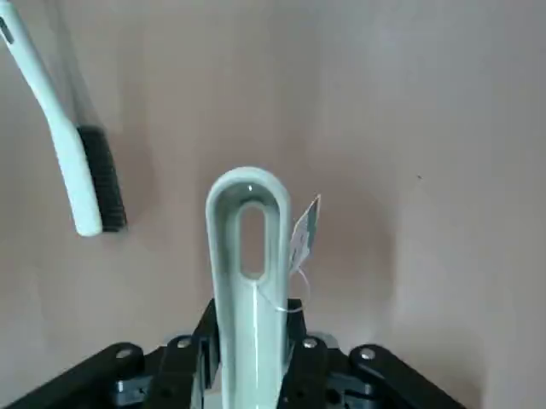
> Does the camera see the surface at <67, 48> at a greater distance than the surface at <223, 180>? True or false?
true
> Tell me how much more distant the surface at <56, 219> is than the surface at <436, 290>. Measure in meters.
0.113 metres
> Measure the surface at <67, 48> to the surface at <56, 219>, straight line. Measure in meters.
0.248 metres
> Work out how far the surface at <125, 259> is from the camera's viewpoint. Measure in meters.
0.490 metres
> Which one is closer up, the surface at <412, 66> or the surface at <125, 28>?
the surface at <412, 66>
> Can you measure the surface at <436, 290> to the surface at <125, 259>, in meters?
0.425 metres
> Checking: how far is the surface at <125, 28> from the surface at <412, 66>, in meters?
0.351 metres
